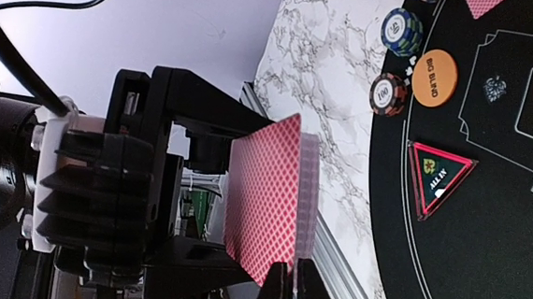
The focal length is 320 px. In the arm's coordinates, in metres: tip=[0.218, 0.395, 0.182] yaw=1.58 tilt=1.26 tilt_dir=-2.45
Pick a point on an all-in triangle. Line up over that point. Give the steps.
All-in triangle: pixel (439, 169)
Where the gripper would land: (517, 230)
Error right in the image ≈ -0.059 m
Error up in the image ≈ 0.055 m
Image right, in the arm's axes = (cos(yaw), sin(yaw)) = (cos(1.58), sin(1.58)) = (-0.009, 1.000)
Image up, in the arm's axes = (-sin(yaw), cos(yaw)) = (-1.000, -0.009)
Move = error right * image right + error up * image up = -0.059 * (-0.009, 1.000) + 0.055 * (-1.000, -0.009) = (-0.054, -0.059) m
Target = tip + move = (0.218, 0.395) + (-0.054, -0.059) = (0.164, 0.336) m
Length of the move = sqrt((-0.054)^2 + (-0.059)^2) = 0.080 m
Already lined up (within 0.02 m)? 0.080 >= 0.02, so no
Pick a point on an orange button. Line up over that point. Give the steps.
Orange button: pixel (437, 73)
Where the gripper would land: (517, 230)
Error right in the image ≈ -0.045 m
Error up in the image ≈ 0.132 m
Image right, in the arm's axes = (cos(yaw), sin(yaw)) = (cos(1.58), sin(1.58)) = (-0.009, 1.000)
Image up, in the arm's axes = (-sin(yaw), cos(yaw)) = (-1.000, -0.009)
Move = error right * image right + error up * image up = -0.045 * (-0.009, 1.000) + 0.132 * (-1.000, -0.009) = (-0.132, -0.046) m
Target = tip + move = (0.218, 0.395) + (-0.132, -0.046) = (0.086, 0.349) m
Length of the move = sqrt((-0.132)^2 + (-0.046)^2) = 0.140 m
Already lined up (within 0.02 m)? 0.140 >= 0.02, so no
